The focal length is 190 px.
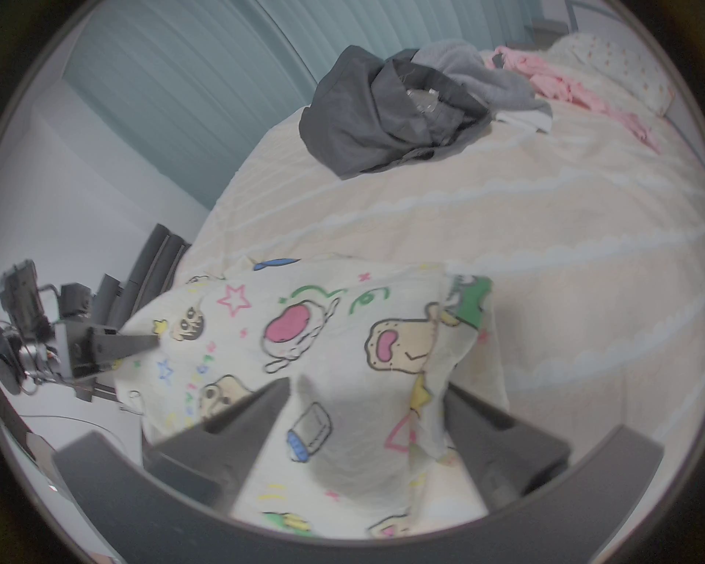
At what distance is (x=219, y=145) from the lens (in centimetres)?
116.3

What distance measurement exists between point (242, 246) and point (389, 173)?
0.815 ft

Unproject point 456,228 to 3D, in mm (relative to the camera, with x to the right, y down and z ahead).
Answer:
(85, -43, 138)

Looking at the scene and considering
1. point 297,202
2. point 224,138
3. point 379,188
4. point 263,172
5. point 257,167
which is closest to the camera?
point 379,188

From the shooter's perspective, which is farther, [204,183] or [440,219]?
[204,183]

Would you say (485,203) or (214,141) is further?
(214,141)

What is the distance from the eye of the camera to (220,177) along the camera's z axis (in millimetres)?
1443

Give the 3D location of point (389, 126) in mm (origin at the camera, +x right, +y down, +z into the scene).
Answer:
(41, -171, 169)

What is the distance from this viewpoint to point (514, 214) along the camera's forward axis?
118 millimetres

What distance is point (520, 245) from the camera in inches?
4.26

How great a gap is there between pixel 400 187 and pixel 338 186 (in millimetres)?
90

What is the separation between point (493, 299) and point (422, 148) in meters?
0.171

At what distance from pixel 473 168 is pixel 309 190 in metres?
0.221

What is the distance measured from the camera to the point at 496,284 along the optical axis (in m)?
0.109

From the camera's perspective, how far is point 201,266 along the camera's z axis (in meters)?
0.354

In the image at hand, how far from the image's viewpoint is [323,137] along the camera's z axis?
0.232 metres

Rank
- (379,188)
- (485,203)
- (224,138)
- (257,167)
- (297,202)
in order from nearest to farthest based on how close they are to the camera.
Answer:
(485,203), (379,188), (297,202), (257,167), (224,138)

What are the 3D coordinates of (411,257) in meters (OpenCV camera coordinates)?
(0.047, -0.020, 0.145)

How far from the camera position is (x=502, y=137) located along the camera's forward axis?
0.500 feet

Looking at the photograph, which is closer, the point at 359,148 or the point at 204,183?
the point at 359,148

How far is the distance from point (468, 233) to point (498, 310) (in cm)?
6.4

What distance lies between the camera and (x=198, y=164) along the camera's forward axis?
4.145 ft

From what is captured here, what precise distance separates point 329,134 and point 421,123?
12.2 centimetres
